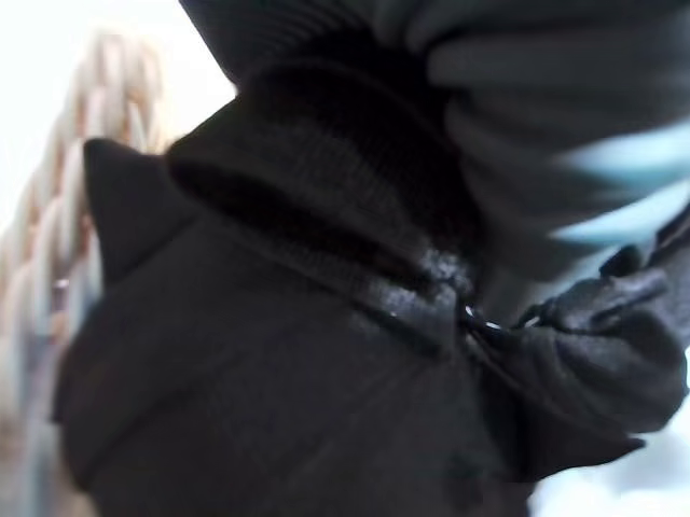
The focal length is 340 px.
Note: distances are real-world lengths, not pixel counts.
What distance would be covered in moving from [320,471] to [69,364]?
0.07 metres

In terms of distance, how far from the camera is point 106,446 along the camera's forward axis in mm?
75

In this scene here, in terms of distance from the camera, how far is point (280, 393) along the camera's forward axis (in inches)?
2.82

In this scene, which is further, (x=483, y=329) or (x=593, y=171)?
(x=483, y=329)

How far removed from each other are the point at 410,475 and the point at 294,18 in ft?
0.32

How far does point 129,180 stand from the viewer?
0.09 m

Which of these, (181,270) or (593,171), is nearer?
(593,171)

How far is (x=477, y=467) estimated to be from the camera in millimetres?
70

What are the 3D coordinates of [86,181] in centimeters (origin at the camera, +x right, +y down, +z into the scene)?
(-7.1, -2.6, 9.1)

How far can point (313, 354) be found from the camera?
74 millimetres

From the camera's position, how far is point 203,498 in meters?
0.07

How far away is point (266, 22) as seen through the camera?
7.6cm

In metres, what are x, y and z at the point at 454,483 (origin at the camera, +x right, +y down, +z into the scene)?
(0.020, 0.039, 0.065)

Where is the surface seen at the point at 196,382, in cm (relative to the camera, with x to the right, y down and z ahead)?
(-3.4, 2.3, 7.4)

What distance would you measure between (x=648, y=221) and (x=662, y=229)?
0.04 m

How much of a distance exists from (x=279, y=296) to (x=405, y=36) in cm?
6.0

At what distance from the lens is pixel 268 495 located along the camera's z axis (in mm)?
65

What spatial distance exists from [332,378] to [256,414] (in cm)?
1.7

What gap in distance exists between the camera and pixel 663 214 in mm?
63

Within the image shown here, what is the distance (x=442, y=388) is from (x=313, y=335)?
3.0 centimetres
